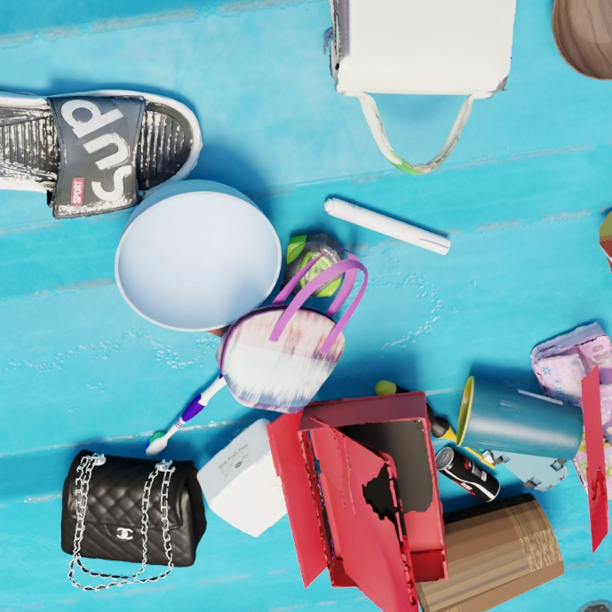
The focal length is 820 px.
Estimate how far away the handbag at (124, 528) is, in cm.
88.6
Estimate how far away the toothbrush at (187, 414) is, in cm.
87.8
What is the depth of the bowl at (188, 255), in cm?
75.6
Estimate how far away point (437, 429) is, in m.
0.905
